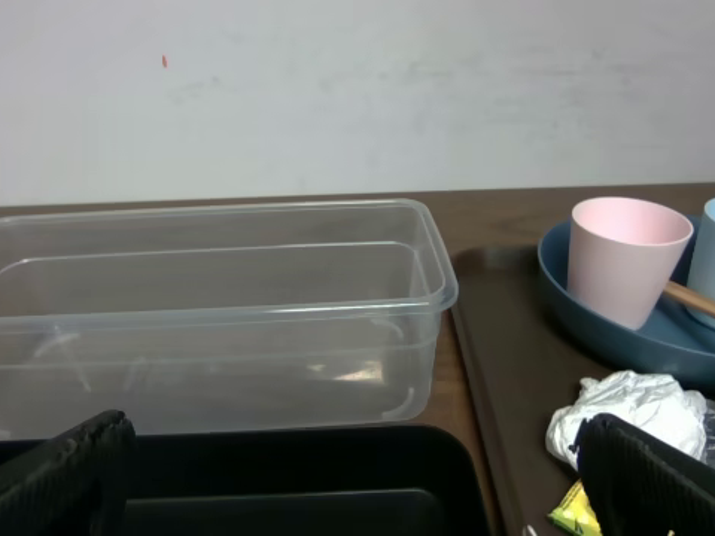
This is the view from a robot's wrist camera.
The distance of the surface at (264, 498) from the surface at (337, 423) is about 6.4 cm.
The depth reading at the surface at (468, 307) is 39.9 cm.
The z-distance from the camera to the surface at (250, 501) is 25.5 cm.
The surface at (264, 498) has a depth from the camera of 25.7 cm.
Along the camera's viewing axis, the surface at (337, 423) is 30.2 cm out.
